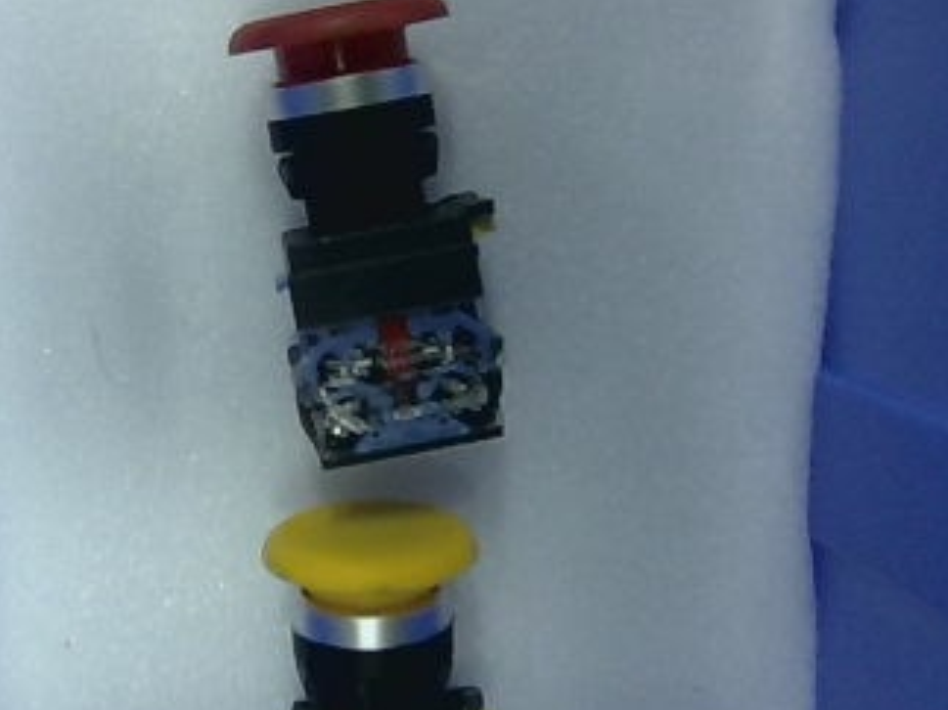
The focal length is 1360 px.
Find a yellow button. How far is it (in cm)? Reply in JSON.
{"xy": [365, 558], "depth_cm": 23.6}
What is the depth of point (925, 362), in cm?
22.3
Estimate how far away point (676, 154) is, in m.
0.257
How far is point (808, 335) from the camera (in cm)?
26.0
